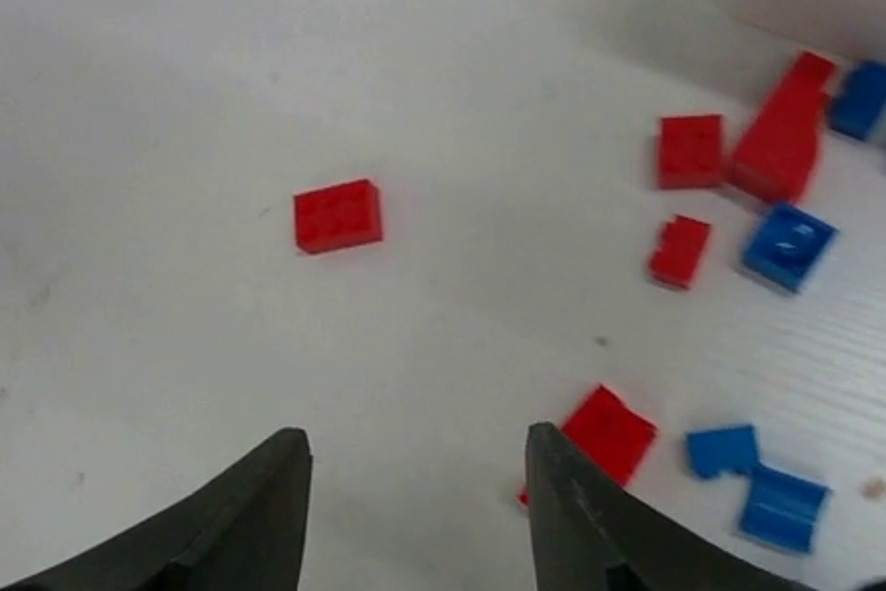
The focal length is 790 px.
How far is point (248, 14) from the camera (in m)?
0.256
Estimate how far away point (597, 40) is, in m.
0.218
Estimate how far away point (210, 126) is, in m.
0.252
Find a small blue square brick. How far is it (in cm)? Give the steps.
Pixel: (785, 250)
Edge pixels: (766, 278), (807, 214)
Size in pixels = √((807 - 766)² + (278 - 214)²) = 76 px
True size ≈ 1.7 cm
Distance from the camera = focal length × true size / size in pixels = 790 × 1.7 / 76 = 17.7 cm
